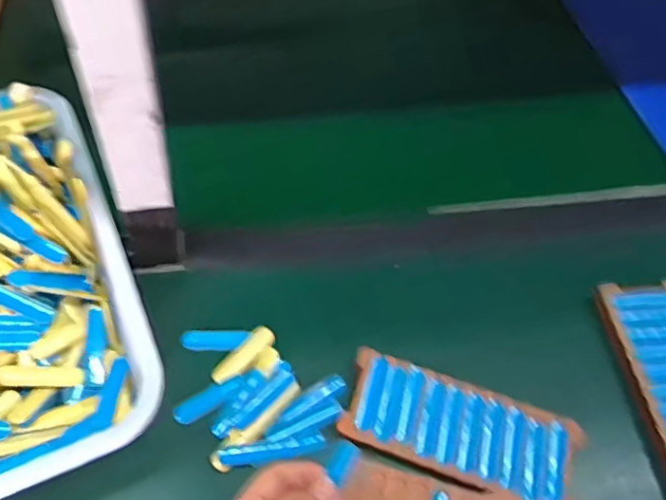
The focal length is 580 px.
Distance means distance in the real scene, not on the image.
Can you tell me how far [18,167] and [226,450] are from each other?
0.931 feet

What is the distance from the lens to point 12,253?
422mm

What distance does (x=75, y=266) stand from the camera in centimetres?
44.4

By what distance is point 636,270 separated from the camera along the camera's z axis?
0.814 meters

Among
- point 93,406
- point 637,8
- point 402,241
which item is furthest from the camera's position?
point 637,8

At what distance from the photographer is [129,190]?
0.412 meters

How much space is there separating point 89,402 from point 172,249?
163 millimetres

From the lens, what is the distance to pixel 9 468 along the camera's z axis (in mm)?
367

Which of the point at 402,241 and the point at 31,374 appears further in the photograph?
the point at 402,241

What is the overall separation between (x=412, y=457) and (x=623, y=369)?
0.199 metres

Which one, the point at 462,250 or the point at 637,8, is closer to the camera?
the point at 462,250

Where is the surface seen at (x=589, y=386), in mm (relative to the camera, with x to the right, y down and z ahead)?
(209, 114, 524)

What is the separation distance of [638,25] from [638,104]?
132 millimetres

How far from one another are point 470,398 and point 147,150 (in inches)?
12.37

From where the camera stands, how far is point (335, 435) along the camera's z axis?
45.6cm

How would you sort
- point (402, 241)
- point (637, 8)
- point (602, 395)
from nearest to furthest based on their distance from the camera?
point (602, 395) → point (402, 241) → point (637, 8)

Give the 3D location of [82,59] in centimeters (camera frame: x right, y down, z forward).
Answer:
(-14.4, -11.0, 31.4)

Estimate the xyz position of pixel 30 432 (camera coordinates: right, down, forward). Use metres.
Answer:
(-0.216, 0.131, 0.386)

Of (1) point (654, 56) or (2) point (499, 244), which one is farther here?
(1) point (654, 56)

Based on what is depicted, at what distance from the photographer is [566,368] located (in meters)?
0.531

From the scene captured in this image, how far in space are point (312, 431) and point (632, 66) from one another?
0.952 m

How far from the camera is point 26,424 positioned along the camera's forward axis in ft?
1.283

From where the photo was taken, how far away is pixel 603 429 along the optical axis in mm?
514
